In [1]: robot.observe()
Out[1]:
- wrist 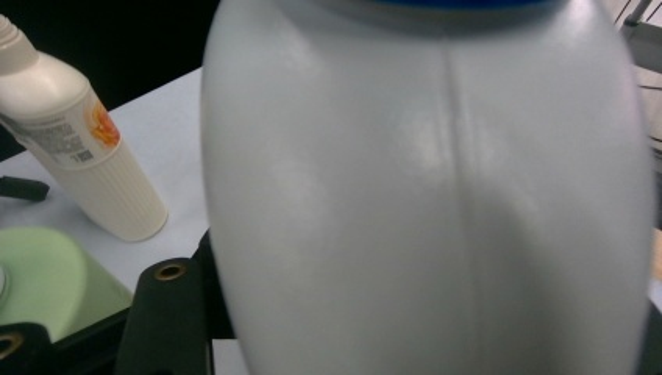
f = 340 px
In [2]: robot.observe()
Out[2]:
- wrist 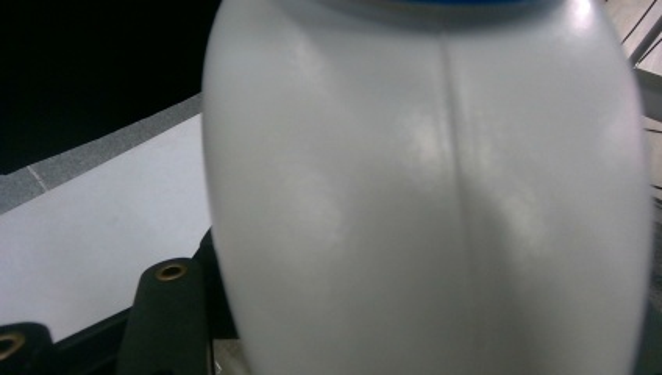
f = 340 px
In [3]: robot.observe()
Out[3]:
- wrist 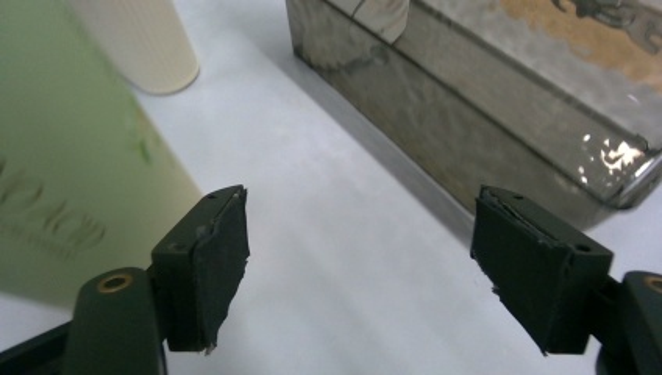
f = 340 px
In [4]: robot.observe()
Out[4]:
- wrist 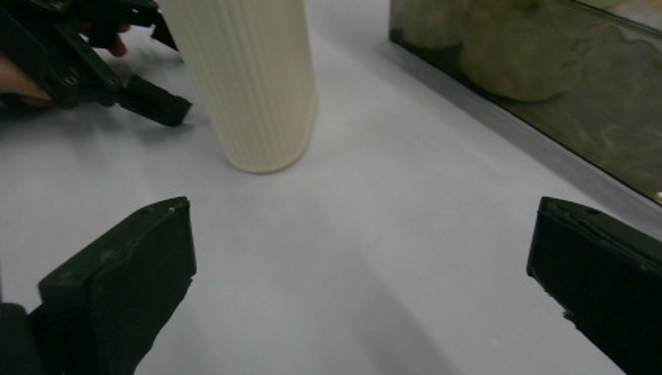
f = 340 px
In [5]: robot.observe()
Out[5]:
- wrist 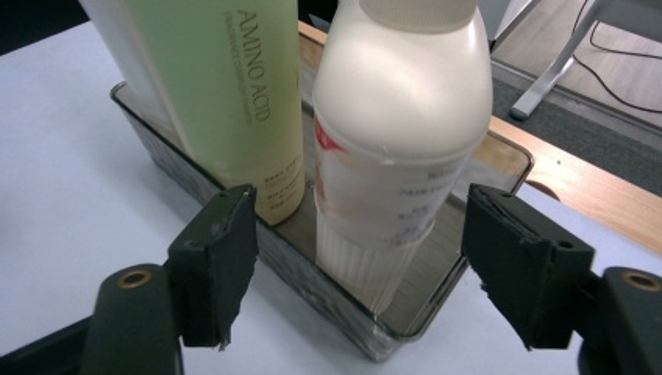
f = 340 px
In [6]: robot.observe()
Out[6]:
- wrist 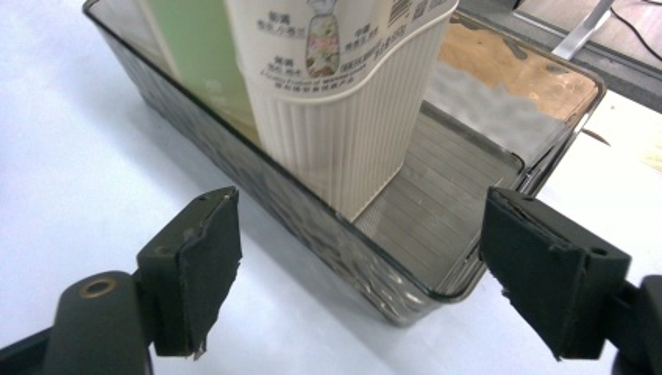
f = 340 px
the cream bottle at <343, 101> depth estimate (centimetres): 11.2
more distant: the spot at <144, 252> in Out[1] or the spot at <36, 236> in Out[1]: spot at <144, 252> in Out[1]
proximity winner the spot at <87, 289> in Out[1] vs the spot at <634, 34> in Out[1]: spot at <87, 289> in Out[1]
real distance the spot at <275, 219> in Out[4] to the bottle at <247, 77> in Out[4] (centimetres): 7.7
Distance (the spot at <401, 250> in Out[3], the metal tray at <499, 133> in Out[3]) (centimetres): 9.0
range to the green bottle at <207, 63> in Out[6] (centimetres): 14.8
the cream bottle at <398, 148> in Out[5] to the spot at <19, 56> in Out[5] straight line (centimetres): 49.6
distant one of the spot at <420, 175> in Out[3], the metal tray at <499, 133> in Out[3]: spot at <420, 175> in Out[3]
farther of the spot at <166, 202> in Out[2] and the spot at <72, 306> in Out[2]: spot at <166, 202> in Out[2]
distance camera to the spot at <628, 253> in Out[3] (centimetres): 20.9
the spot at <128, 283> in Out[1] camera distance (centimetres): 32.4
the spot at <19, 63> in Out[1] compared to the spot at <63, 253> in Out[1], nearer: spot at <63, 253> in Out[1]
